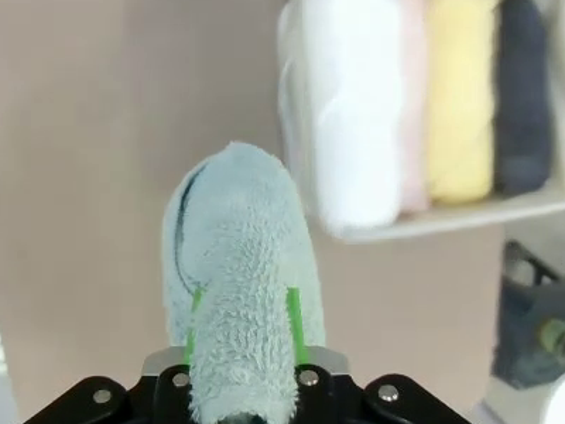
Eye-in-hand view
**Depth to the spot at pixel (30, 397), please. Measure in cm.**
53.1 cm.

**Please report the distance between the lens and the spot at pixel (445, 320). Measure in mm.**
598 mm.

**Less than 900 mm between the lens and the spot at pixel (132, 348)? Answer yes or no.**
Yes.

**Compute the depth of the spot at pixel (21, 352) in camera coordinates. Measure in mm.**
520 mm.

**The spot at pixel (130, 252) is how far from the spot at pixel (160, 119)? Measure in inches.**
5.6 in.

